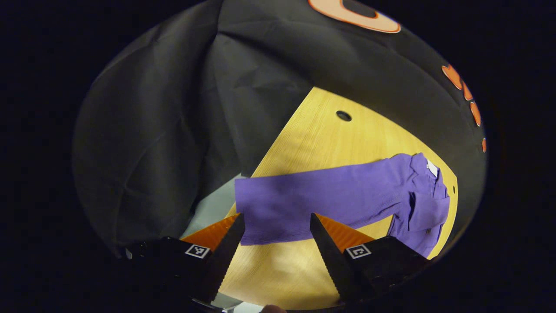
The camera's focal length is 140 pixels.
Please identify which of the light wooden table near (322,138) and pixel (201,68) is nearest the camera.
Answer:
Should be the light wooden table near (322,138).
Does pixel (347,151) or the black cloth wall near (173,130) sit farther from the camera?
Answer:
The black cloth wall near (173,130), I'd say.
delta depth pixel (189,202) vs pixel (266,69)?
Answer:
It's 13.5 centimetres deeper.
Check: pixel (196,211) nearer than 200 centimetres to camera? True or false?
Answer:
true
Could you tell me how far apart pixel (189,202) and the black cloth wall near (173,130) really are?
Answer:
Around 44.2 centimetres, point to point.
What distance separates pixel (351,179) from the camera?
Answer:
25.8 centimetres from the camera.
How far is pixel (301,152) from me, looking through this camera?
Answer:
28.8 centimetres from the camera.
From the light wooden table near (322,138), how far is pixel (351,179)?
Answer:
About 12.8 centimetres, straight-line.
